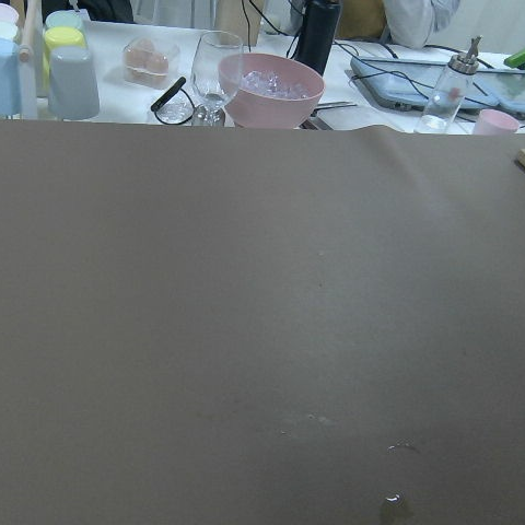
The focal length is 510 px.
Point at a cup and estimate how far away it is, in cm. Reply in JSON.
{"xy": [494, 123], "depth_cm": 93.9}
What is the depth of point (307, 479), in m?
0.366
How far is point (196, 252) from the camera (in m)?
0.525
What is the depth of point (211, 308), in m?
0.472
